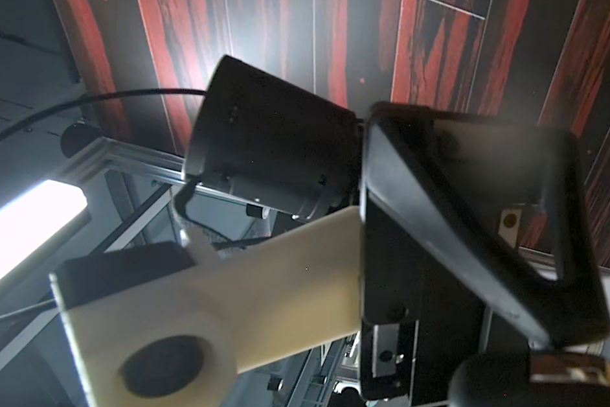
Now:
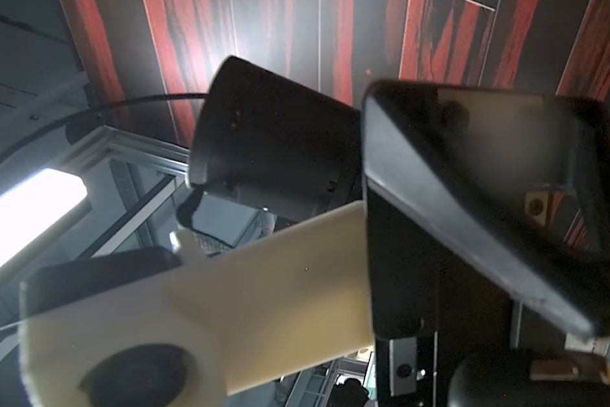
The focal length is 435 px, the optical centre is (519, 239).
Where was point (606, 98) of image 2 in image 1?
[594, 102]
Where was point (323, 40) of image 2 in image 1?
[318, 50]
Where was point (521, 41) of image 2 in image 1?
[511, 48]
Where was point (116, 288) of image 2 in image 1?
[141, 278]
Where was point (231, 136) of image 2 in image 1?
moved
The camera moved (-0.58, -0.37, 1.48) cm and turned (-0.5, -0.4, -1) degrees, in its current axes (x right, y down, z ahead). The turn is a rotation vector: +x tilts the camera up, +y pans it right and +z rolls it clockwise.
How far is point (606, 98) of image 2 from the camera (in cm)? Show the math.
In image 1: (594, 102)
Lens distortion: small, but non-square pixels can throw off triangulation
Depth by eye ≈ 64.9 cm
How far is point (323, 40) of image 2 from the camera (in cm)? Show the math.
In image 1: (318, 50)
Lens distortion: small, but non-square pixels can throw off triangulation
Depth by eye ≈ 60.2 cm
